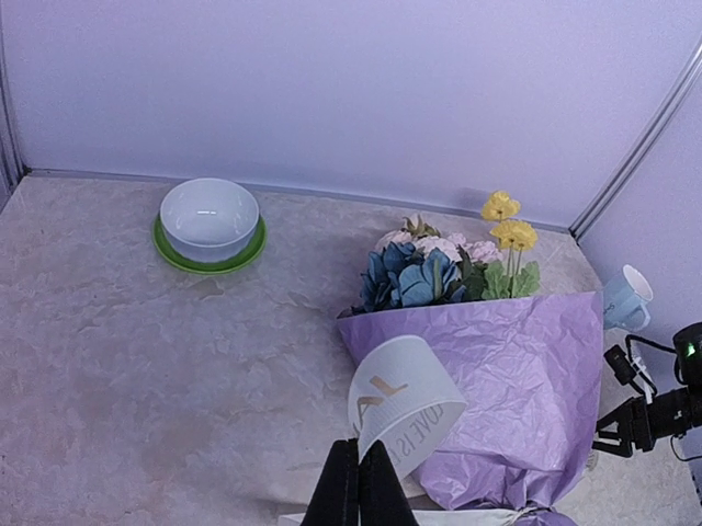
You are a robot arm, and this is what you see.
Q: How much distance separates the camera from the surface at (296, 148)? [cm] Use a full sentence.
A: From where the picture was taken, the surface at (296, 148) is about 56.7 centimetres away.
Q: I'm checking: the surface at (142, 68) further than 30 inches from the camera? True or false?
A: false
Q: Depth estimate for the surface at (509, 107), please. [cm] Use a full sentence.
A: The camera is separated from the surface at (509, 107) by 57.1 centimetres.
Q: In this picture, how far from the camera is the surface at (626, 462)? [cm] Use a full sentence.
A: The range from the camera to the surface at (626, 462) is 43.2 centimetres.
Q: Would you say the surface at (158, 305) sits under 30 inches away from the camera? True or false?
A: true
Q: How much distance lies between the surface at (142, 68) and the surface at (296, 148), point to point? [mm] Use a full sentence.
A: distance from the surface at (142, 68) to the surface at (296, 148) is roughly 259 millimetres
